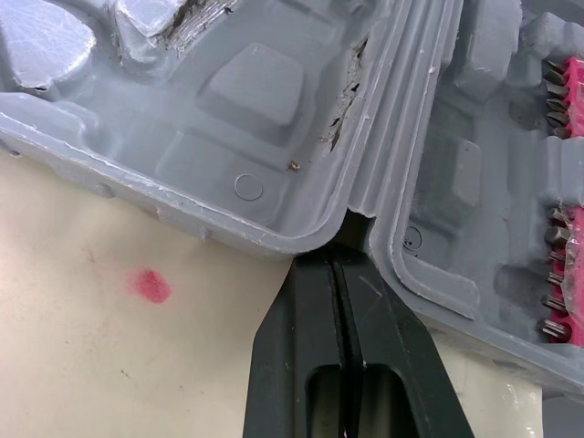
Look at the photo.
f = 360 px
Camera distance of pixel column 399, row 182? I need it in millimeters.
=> 91 millimeters
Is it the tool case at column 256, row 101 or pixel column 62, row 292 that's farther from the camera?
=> the tool case at column 256, row 101
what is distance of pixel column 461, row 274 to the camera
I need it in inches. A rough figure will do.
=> 4 inches
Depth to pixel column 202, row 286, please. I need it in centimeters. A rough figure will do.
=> 9 centimeters
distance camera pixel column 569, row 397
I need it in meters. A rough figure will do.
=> 0.10 meters
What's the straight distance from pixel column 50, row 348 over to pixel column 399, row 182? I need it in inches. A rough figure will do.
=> 4 inches
